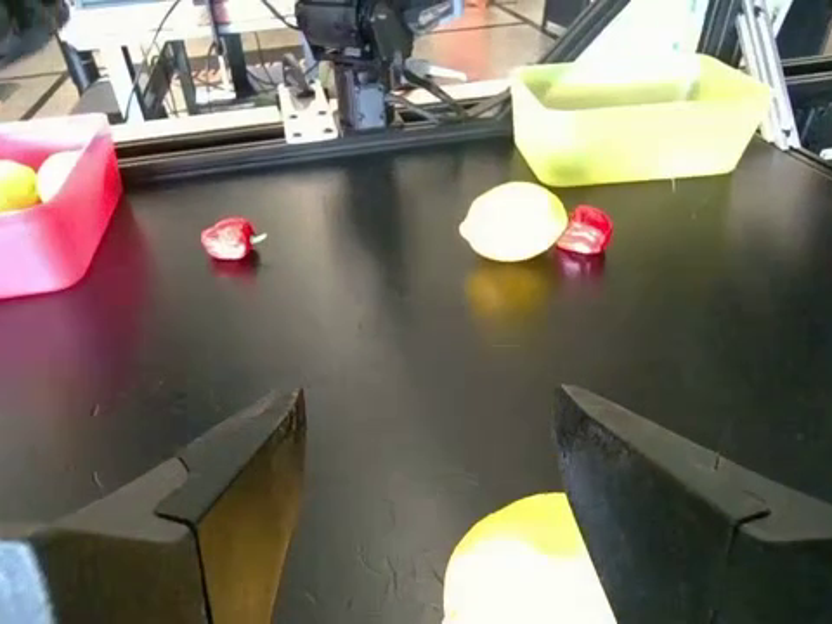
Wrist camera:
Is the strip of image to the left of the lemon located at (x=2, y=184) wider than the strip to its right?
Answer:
no
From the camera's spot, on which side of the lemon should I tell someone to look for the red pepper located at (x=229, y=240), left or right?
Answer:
right
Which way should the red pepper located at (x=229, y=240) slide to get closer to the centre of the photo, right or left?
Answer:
right
